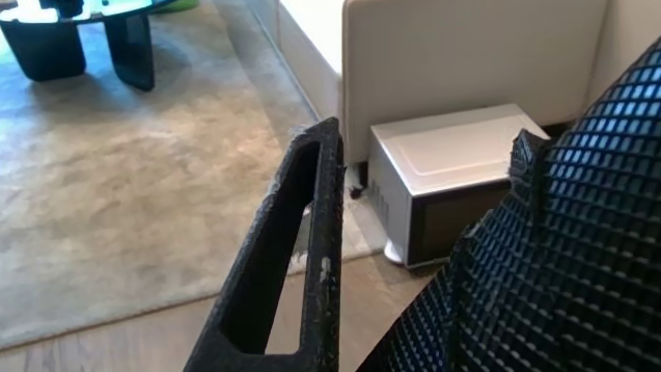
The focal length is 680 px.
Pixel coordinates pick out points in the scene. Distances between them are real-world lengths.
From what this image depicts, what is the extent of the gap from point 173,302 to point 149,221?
357 millimetres

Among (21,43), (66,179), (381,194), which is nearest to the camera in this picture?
(381,194)

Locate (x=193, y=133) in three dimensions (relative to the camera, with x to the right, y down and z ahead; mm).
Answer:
(-486, -189, 2426)

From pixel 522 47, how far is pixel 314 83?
0.656 meters

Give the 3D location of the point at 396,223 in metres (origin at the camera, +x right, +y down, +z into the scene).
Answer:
(0.186, 0.103, 1.820)

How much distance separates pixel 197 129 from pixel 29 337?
971 mm

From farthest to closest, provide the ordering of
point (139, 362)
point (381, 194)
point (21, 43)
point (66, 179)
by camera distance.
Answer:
point (21, 43), point (66, 179), point (381, 194), point (139, 362)

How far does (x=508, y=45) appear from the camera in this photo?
188.9 cm

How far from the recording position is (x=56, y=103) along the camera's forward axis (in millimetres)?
2603

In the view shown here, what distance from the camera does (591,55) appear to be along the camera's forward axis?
6.548ft

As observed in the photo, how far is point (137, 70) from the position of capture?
259.8 centimetres

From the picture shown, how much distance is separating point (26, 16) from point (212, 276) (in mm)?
1125

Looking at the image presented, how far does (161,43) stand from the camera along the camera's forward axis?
2.970 metres

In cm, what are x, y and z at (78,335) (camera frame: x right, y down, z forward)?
(-63.9, 38.0, 173.9)

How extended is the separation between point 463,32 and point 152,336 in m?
1.154

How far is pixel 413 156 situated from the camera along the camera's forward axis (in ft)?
5.895

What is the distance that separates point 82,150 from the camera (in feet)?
7.748

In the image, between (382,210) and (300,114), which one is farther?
(300,114)

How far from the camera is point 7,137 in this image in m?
2.425

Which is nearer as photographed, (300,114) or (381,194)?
(381,194)

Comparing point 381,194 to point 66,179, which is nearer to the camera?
point 381,194

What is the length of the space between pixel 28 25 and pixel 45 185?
1.752 ft

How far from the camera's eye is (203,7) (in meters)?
3.255
